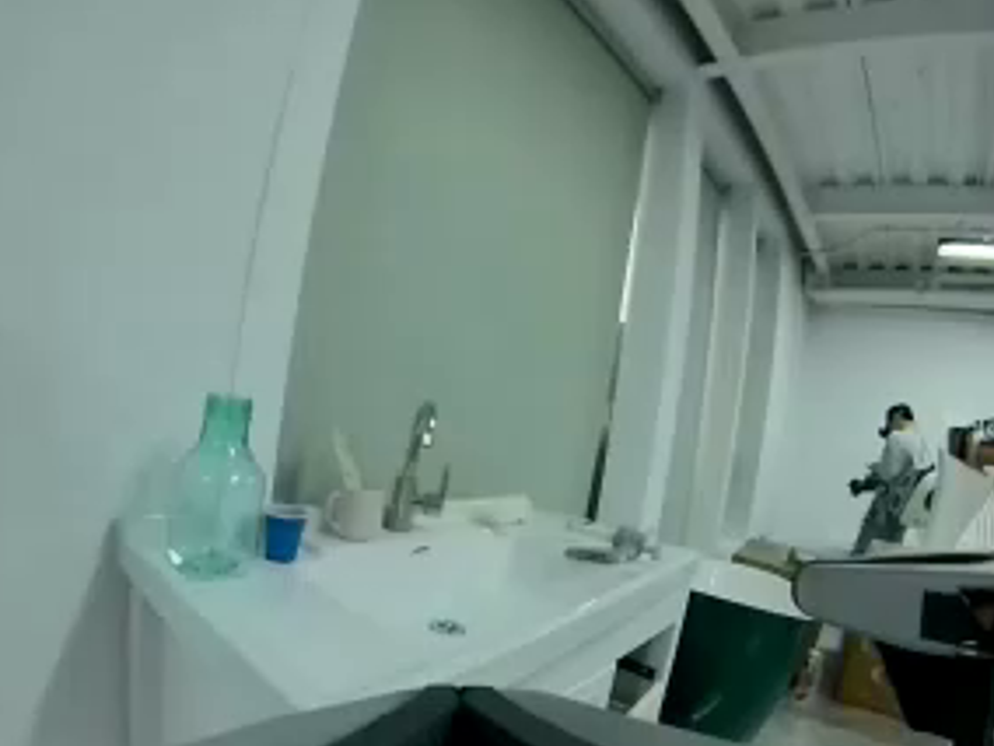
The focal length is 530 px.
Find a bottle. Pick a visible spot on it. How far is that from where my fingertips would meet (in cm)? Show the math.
Where the fingertips would meet: at (488, 672), depth ≈ 11.0 cm
Bottle: at (215, 520), depth ≈ 64.8 cm
Forward = object depth - fingertip depth = 64.8 - 11.0 = 53.8 cm
Right of the fingertips ≈ -31.6 cm
Down from the fingertips ≈ 6.4 cm
Total distance = √(forward² + right² + down²) = √(53.8² + (-31.6)² + 6.4²) = 62.7 cm
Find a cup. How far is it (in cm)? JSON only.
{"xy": [355, 513], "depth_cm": 87.2}
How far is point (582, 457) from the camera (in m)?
1.92
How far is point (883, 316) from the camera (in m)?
3.63
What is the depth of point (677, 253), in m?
1.98
